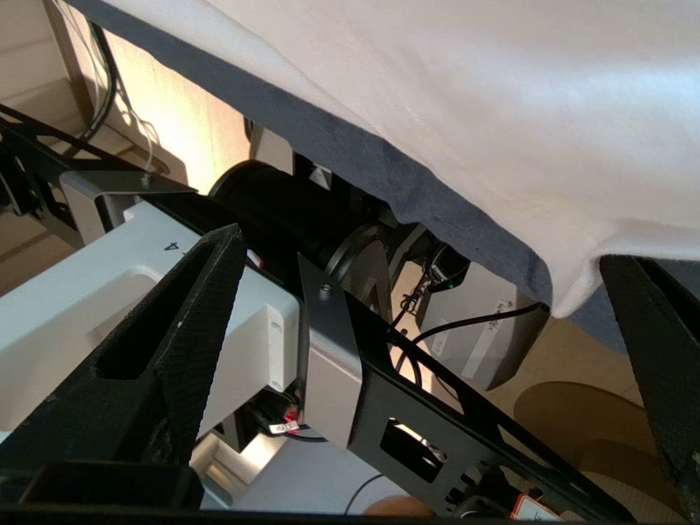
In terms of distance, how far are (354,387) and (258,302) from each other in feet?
0.349

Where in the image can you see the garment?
(534, 109)

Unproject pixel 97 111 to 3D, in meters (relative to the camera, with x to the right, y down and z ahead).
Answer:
(-0.847, -0.509, 1.651)

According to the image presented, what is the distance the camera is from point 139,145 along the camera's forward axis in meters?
1.666

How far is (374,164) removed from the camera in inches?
9.13

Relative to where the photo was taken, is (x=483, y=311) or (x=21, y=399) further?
(x=483, y=311)

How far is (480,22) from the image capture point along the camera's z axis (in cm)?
12.6

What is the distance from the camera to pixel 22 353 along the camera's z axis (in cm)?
37.4

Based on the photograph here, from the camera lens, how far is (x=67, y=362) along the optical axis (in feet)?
1.313

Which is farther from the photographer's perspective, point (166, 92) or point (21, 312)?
point (166, 92)

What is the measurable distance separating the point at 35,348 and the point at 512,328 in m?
0.579

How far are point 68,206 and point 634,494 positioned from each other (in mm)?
1081

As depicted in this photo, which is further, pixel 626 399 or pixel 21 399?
pixel 626 399

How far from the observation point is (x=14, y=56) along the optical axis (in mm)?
1487

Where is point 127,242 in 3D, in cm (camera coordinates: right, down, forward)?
(-20.0, -1.8, 44.0)

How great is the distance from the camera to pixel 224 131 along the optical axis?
1303mm

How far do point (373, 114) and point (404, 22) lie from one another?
0.033 metres

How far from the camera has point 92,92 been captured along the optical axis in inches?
64.79
